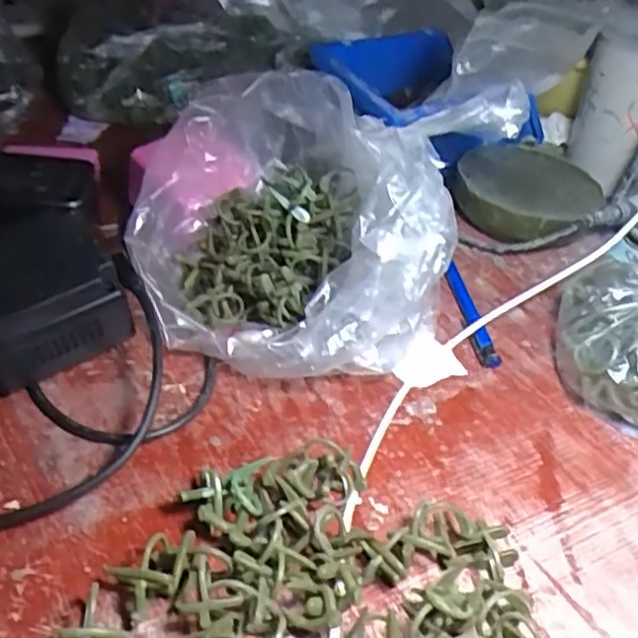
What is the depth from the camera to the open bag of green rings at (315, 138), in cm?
39.9
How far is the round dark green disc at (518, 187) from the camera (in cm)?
51.9
